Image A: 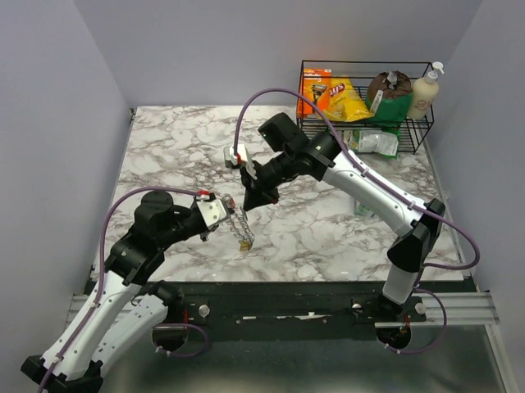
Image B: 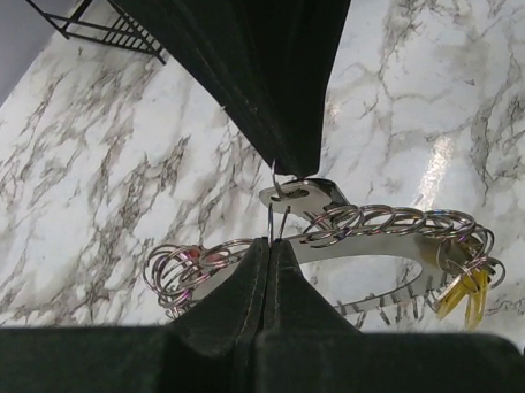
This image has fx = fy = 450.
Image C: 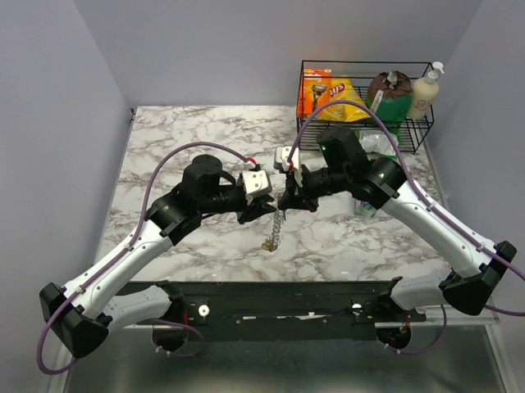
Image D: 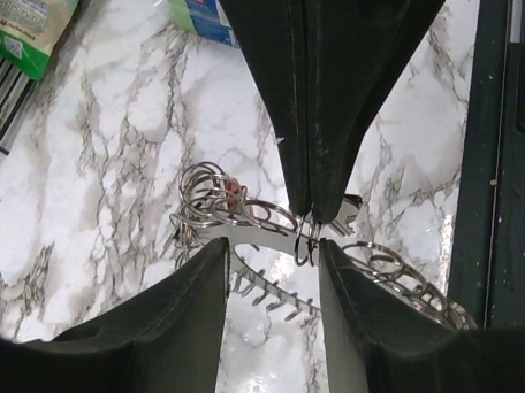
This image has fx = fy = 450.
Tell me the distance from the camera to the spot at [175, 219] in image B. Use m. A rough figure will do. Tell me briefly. Somewhere near 0.48 meters.
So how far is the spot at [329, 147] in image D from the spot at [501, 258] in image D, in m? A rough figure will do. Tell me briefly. The distance is about 0.35 meters.
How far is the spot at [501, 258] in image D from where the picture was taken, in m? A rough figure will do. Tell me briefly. That's 0.39 meters.
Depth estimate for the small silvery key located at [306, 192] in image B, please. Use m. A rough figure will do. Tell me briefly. Maybe 0.16 meters.
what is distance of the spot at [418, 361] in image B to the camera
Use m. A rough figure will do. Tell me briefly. 0.03 meters from the camera.
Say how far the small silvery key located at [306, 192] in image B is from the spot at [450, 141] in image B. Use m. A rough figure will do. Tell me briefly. 0.30 meters
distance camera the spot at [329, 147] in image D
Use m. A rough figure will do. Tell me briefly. It's about 0.11 meters away.
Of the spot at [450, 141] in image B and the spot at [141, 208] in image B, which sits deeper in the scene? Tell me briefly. The spot at [141, 208] in image B, it's more distant.
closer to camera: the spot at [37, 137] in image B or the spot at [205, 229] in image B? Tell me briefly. The spot at [205, 229] in image B sits closer.
